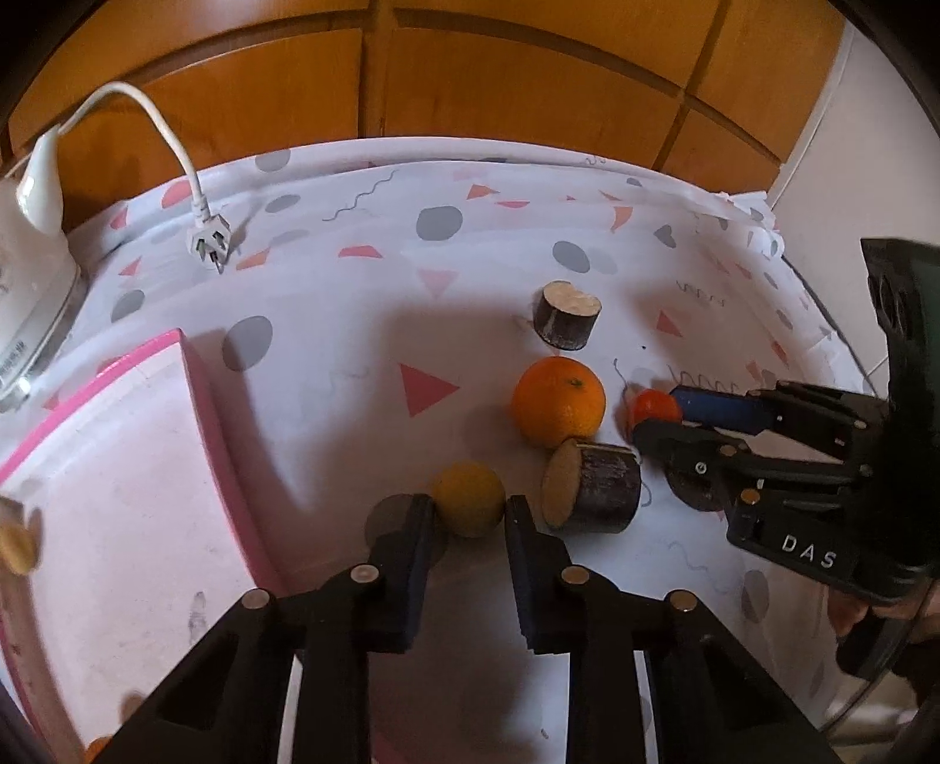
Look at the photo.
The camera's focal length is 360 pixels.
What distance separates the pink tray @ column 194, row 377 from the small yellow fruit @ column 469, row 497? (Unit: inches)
Close to 4.5 inches.
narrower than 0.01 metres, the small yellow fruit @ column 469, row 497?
No.
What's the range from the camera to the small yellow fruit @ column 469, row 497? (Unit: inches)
The camera is 4.6 inches from the small yellow fruit @ column 469, row 497.
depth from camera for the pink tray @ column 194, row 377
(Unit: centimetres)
Somewhere near 11.2 centimetres.
